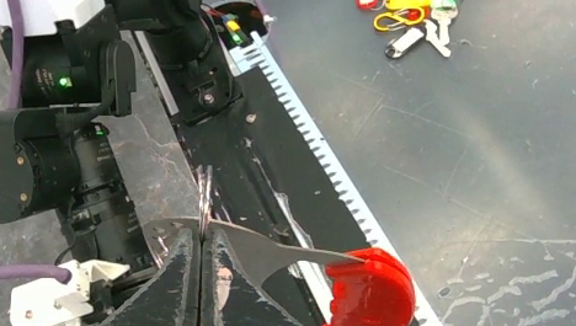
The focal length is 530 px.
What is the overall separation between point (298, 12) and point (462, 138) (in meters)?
0.236

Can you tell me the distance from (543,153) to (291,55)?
26.1cm

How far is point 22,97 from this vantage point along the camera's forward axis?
0.351 metres

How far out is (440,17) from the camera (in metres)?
0.579

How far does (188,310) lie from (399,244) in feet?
1.312

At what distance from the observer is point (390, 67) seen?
56.4 centimetres

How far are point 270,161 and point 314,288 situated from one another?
0.134 meters

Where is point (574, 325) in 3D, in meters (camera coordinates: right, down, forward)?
(0.209, 0.121, 0.423)

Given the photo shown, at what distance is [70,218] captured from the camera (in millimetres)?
356

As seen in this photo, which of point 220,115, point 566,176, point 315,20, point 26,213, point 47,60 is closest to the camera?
point 26,213

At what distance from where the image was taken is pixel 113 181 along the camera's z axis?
376 mm

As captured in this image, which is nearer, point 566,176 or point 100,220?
point 100,220

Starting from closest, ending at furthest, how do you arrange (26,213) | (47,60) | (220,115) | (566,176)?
1. (26,213)
2. (47,60)
3. (566,176)
4. (220,115)

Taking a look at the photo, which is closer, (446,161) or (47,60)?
(47,60)

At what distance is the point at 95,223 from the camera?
1.169 feet

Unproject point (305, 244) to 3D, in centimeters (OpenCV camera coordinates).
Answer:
(1.4, 7.3, 48.4)

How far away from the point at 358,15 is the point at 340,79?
0.088 meters

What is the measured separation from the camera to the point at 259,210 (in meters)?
0.507

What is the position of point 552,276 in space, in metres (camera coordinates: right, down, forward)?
(0.202, 0.088, 0.443)

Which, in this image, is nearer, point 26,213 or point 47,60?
point 26,213

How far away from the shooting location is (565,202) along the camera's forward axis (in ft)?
1.544

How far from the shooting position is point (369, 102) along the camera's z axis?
1.793 feet

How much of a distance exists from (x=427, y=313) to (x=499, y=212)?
107mm
